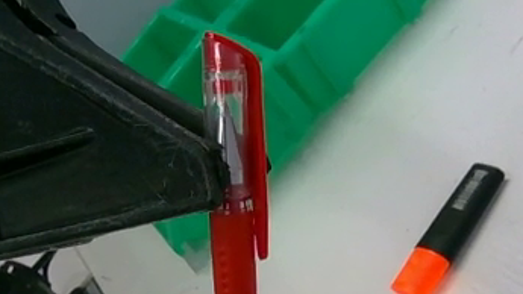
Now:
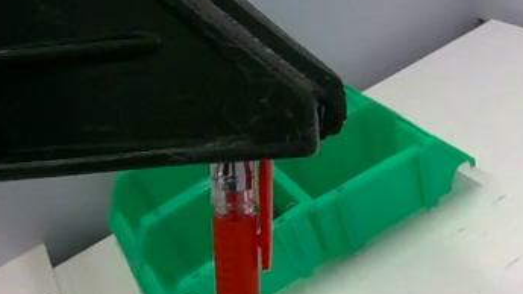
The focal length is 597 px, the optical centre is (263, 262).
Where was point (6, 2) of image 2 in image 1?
moved
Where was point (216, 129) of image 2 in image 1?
moved
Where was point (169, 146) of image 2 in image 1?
moved
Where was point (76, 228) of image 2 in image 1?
hidden
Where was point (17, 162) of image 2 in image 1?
moved
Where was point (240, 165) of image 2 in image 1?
moved
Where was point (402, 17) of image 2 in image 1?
out of view
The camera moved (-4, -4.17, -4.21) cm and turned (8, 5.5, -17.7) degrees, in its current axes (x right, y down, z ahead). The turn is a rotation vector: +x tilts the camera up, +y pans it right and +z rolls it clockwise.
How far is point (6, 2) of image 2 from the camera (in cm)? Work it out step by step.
Match in image 1: it moved, so can't triangulate
Estimated depth ≈ 11.8 cm
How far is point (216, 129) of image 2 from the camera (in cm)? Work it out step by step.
Match in image 1: it moved, so can't triangulate
Estimated depth ≈ 11.6 cm
